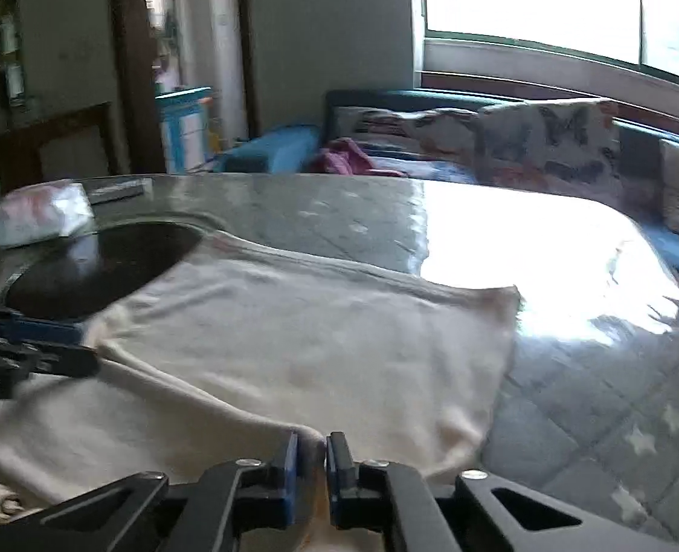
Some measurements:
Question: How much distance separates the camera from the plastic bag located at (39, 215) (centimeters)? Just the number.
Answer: 47.6

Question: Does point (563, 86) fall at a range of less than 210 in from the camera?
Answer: Yes

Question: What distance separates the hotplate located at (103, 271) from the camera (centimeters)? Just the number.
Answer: 41.4

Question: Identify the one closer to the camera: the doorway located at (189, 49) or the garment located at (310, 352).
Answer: garment

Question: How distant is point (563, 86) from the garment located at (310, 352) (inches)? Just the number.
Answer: 104.6

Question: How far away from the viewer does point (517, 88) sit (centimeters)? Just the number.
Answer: 208.8

